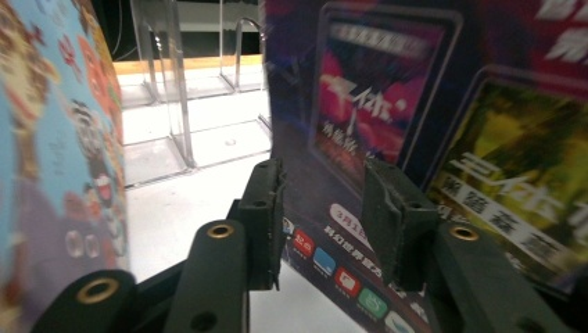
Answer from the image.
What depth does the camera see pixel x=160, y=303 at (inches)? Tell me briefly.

From the lens, pixel x=160, y=303 is about 2.5 inches away.

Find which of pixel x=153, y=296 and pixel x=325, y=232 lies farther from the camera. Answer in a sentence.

Between pixel x=153, y=296 and pixel x=325, y=232, the one lying at greater depth is pixel x=325, y=232.

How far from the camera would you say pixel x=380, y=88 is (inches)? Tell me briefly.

The photo places pixel x=380, y=88 at a depth of 4.8 inches.

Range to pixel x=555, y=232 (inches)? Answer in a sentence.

In this image, the depth of pixel x=555, y=232 is roughly 3.6 inches.

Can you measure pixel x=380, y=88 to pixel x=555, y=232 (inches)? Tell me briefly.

distance from pixel x=380, y=88 to pixel x=555, y=232 is roughly 3.0 inches

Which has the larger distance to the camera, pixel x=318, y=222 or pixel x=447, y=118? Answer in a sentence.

Of pixel x=318, y=222 and pixel x=447, y=118, the one with the larger depth is pixel x=318, y=222.

